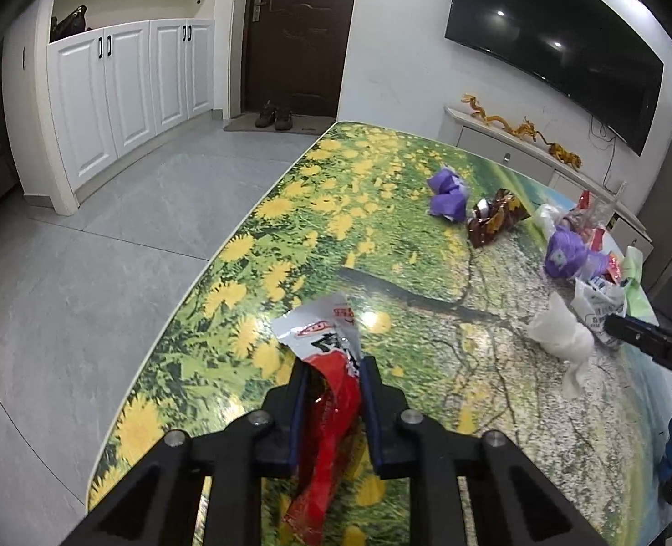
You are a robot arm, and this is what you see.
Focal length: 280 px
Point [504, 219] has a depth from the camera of 0.224 m.
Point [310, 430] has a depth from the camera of 0.087 m.
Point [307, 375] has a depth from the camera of 0.097 m.
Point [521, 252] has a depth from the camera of 0.231 m.
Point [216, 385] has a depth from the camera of 0.117 m.
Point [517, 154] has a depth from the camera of 1.107 m.
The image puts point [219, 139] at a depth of 1.595 m.
